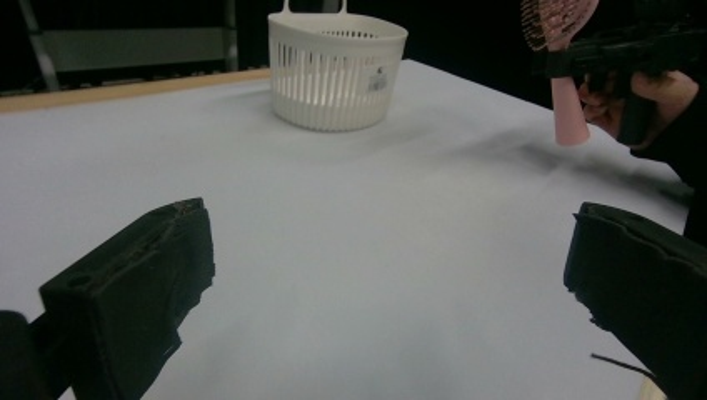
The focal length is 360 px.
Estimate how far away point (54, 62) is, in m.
1.41
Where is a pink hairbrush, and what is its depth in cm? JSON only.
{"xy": [552, 19], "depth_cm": 30.8}
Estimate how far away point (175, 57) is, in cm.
170.7
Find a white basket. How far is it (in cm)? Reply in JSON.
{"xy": [334, 50], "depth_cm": 34.4}
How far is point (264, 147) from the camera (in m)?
0.35
